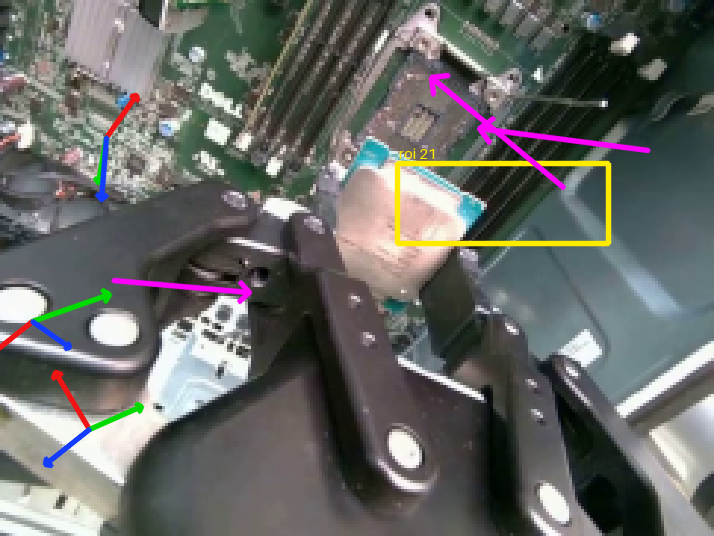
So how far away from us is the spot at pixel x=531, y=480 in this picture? 0.068m
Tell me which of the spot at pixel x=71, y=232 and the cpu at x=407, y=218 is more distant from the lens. the cpu at x=407, y=218
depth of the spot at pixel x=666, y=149 0.208m
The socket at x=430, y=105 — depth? 0.242m
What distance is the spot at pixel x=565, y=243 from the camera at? 0.235m
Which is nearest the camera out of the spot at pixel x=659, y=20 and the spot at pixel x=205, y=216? the spot at pixel x=205, y=216
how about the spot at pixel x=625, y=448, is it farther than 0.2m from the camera no
